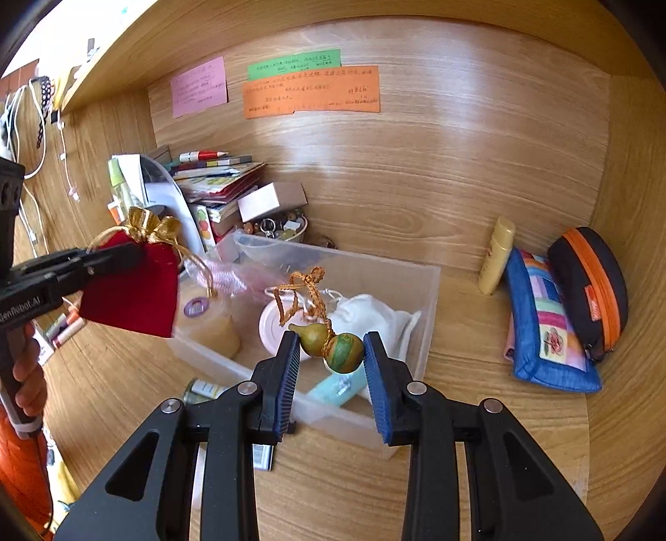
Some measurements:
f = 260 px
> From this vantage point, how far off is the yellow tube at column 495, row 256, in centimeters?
26.3
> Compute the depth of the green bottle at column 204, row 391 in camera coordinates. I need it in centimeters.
17.0
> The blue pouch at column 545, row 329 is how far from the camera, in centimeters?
17.1
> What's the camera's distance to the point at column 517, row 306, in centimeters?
21.4
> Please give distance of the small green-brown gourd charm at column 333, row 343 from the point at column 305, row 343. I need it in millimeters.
14
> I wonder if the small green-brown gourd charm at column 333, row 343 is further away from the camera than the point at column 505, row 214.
no
